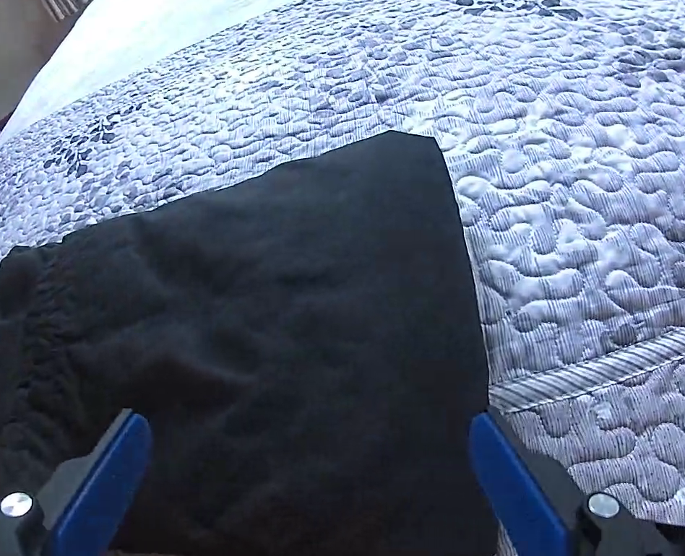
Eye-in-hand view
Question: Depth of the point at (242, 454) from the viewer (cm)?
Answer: Approx. 17.9 centimeters

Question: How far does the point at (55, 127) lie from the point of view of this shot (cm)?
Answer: Approx. 65.1 centimeters

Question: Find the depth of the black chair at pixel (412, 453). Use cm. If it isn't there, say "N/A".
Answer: N/A

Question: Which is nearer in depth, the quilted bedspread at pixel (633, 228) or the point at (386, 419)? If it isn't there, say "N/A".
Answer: The point at (386, 419)

